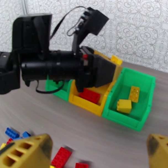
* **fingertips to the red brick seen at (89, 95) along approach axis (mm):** 271
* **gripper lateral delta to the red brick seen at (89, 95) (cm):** 4 left
